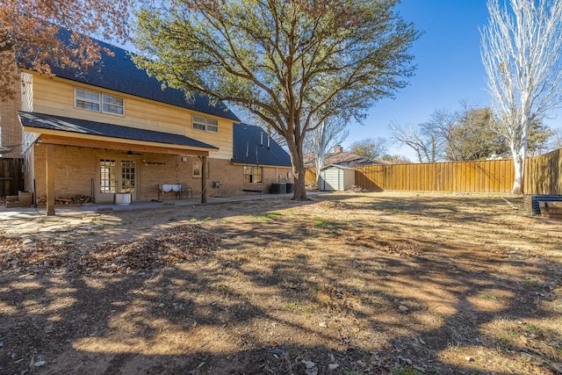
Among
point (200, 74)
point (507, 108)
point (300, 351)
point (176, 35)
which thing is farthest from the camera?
point (507, 108)

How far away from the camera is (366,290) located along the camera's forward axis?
310 centimetres

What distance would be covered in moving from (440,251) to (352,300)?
2.65m

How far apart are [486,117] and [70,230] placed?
111 ft

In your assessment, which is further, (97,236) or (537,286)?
(97,236)

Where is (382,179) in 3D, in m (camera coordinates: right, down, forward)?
(9.00, -0.70, 23.30)

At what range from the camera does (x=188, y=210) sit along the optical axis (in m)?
9.76

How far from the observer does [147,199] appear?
12398 millimetres

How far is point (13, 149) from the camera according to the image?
13.3 metres

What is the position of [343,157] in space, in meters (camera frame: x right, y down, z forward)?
(8.94, -4.25, 37.38)

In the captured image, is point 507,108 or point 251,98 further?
point 507,108

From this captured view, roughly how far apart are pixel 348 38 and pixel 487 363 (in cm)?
1141

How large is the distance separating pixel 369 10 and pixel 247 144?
11.6 m

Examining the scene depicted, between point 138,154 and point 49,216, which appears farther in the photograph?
point 138,154

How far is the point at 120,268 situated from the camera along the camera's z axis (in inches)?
150

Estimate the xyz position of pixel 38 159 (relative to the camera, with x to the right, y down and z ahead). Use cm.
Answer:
(-891, -103, 964)

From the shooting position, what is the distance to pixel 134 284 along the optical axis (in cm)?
329

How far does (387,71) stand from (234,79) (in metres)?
7.25

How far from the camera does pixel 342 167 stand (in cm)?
2355

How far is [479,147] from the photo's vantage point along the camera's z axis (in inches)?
1069

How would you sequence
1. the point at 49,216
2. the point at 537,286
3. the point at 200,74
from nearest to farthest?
the point at 537,286 < the point at 49,216 < the point at 200,74

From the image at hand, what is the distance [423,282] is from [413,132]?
3421cm

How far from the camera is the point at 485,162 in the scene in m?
18.0
